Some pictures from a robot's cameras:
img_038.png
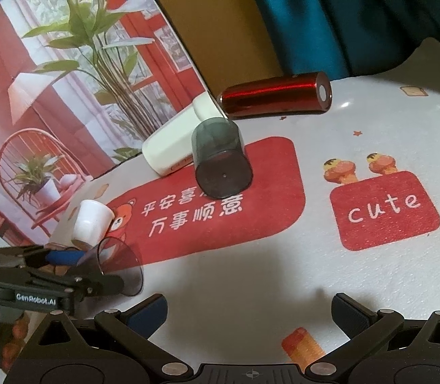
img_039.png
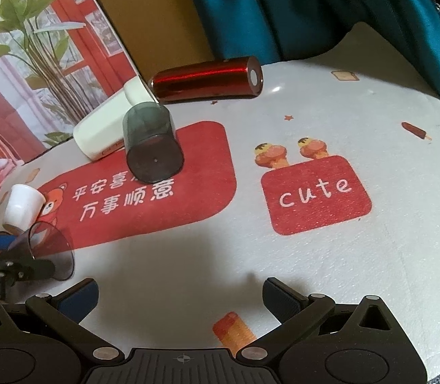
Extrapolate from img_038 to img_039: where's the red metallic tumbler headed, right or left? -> left
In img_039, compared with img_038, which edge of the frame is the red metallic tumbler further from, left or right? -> right
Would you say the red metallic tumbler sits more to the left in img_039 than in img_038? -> yes
